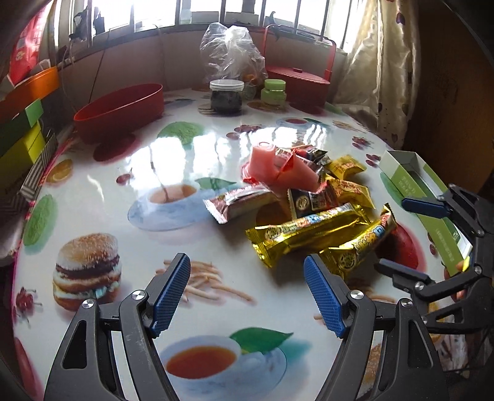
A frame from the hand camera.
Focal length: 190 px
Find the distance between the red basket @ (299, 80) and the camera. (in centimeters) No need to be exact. Maybe 40 cm.
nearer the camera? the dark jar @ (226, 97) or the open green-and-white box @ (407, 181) The open green-and-white box is nearer.
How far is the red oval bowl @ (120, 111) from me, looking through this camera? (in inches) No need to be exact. It's about 10 in away.
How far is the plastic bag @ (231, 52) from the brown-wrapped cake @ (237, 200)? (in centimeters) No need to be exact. Looks like 39 cm.
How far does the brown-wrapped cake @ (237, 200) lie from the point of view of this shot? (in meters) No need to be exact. That's 0.17 m.
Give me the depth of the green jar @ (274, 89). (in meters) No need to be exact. Somewhere near 0.36 m.
